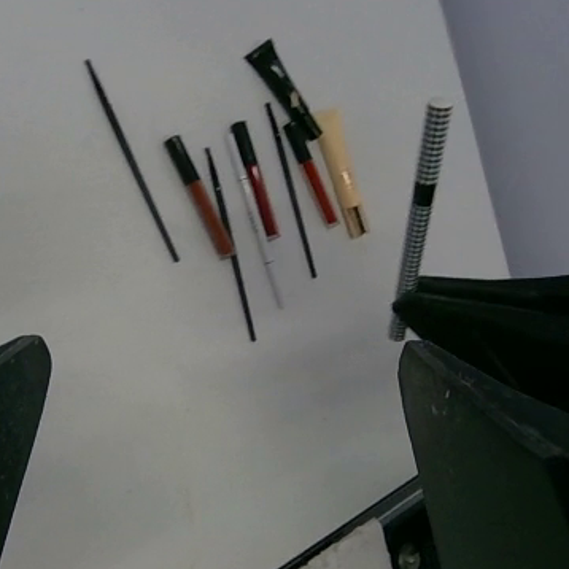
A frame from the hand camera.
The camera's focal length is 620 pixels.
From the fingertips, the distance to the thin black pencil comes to 335 millimeters.
